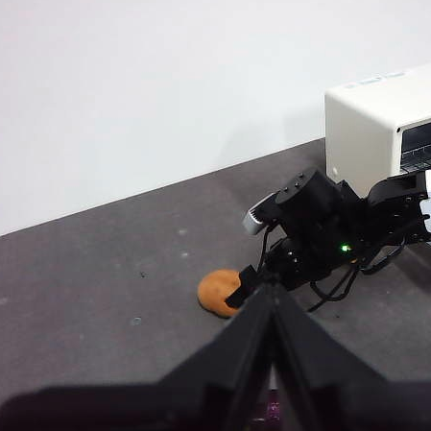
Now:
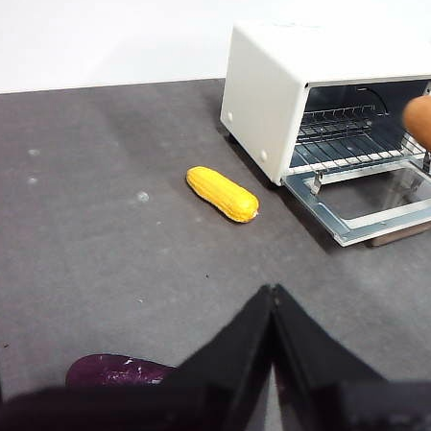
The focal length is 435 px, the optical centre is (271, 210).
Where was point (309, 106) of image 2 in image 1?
[407, 145]
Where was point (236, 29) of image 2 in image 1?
[328, 95]
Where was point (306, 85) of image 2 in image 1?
[398, 130]
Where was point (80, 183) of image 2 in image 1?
[220, 251]
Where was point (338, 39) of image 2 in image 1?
[423, 81]
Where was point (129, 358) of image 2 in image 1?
hidden
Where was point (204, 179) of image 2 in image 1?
hidden
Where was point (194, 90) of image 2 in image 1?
[300, 154]
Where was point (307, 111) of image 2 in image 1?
[406, 151]
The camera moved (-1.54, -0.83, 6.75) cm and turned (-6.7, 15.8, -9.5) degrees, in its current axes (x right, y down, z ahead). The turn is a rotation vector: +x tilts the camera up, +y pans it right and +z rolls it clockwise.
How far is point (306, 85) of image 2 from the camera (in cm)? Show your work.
In image 1: (398, 130)
Lens distortion: small
With the camera's turn undone = (398, 130) rotated by (6.7, -15.8, 9.5) degrees = (292, 93)
Parallax in x = 292 - 306 = -14 px
Pixels from centre = 292 - 271 = 21 px
Depth = (focal length * move right - pixels from centre * move ahead) / parallax = (435 * (-1.54) - 21 * 6.75) / (-14) = (-669.9 - 141.75) / (-14) = -811.65 / (-14) = 58.0 cm
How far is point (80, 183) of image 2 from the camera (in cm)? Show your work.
In image 1: (220, 251)
Lens distortion: small
With the camera's turn undone = (220, 251) rotated by (6.7, -15.8, 9.5) degrees = (89, 181)
Parallax in x = 89 - 80 = 9 px, too small to triangulate
Depth ≈ 62.0 cm
